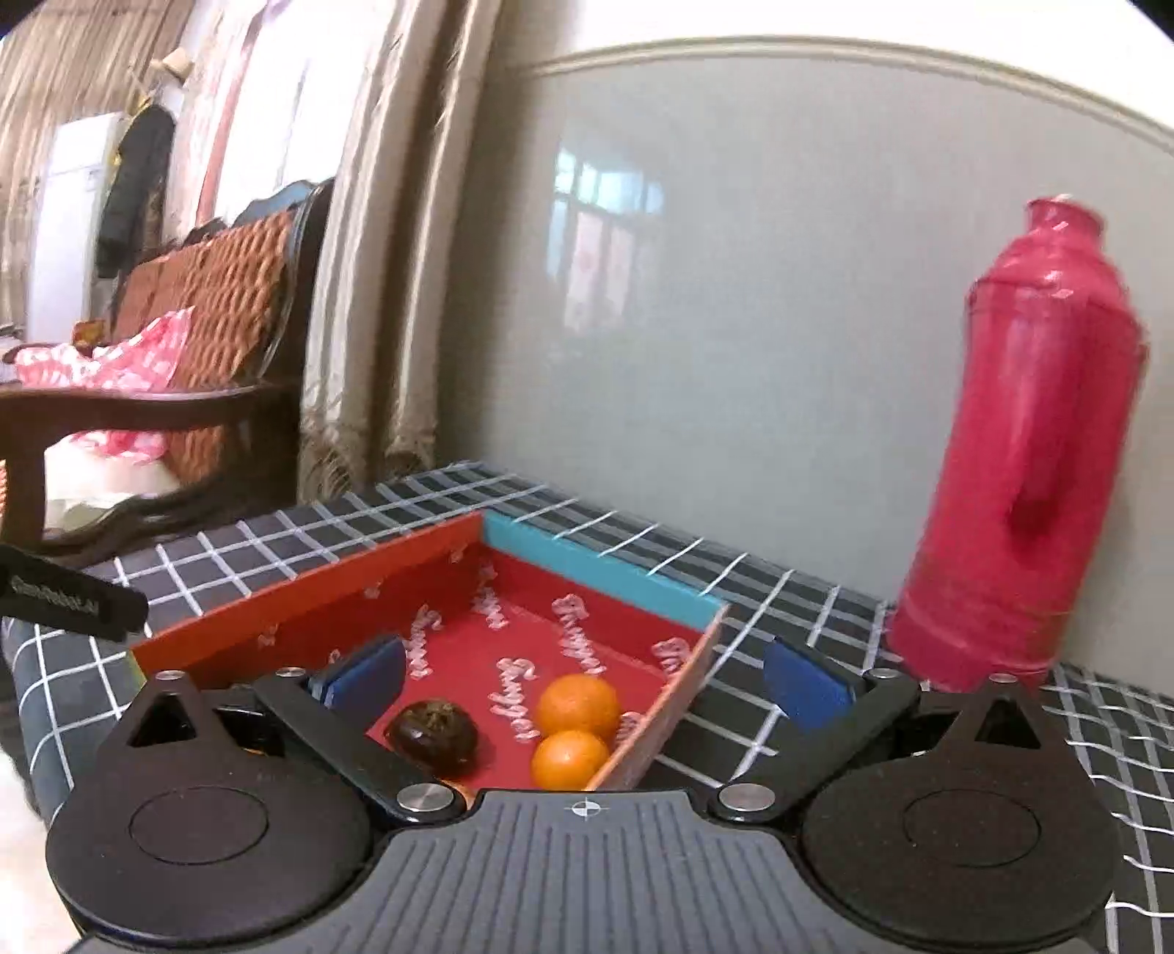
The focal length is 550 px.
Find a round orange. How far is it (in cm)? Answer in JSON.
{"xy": [577, 700], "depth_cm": 23.0}
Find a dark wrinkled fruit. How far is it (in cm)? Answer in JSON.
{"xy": [434, 733], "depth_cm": 20.7}
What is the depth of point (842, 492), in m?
0.47
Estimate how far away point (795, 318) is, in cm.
46.4
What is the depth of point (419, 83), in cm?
50.3
